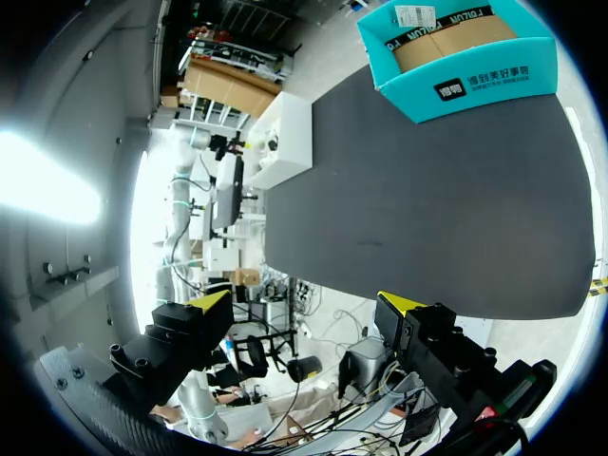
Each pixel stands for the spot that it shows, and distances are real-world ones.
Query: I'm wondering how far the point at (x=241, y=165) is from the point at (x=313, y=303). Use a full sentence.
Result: From the point at (x=313, y=303) to the point at (x=241, y=165) it is 1.51m.
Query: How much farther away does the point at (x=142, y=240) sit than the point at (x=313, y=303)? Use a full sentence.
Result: The additional distance from the camera to the point at (x=142, y=240), beyond the point at (x=313, y=303), is 1.75m.
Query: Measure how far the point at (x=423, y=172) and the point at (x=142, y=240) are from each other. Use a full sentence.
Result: Between the point at (x=423, y=172) and the point at (x=142, y=240), the distance is 5.28m.
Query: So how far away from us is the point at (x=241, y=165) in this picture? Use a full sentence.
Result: From where the picture was taken, the point at (x=241, y=165) is about 1.83m away.
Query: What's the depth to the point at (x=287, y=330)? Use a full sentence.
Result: The picture puts the point at (x=287, y=330) at a depth of 2.04m.
